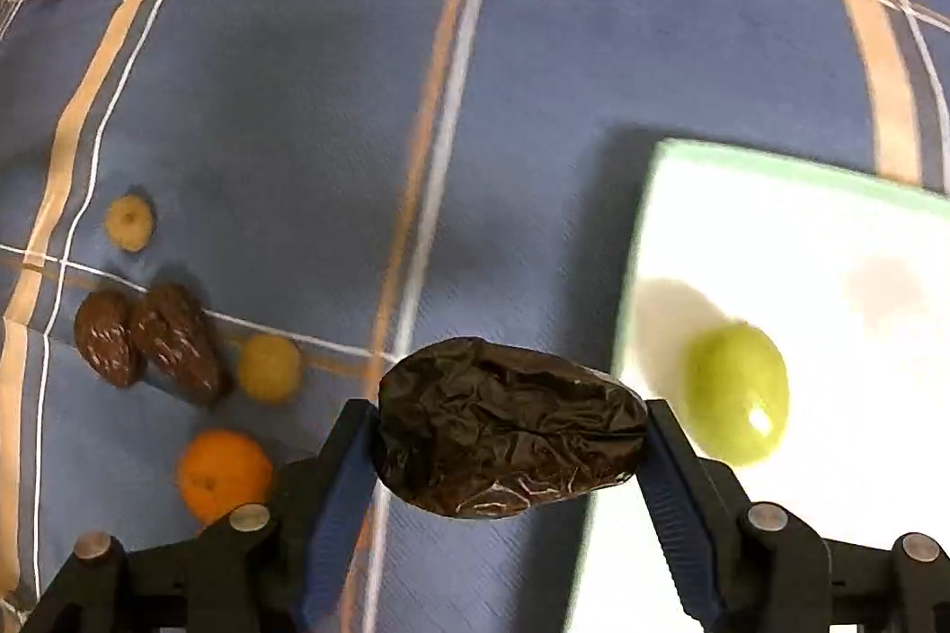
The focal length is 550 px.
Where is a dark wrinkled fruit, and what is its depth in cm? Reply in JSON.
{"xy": [486, 429], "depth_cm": 9.8}
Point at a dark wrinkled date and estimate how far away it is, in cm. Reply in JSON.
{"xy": [102, 319], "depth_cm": 19.4}
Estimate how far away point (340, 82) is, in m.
0.24
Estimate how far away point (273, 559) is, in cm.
6.7
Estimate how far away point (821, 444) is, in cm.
18.0
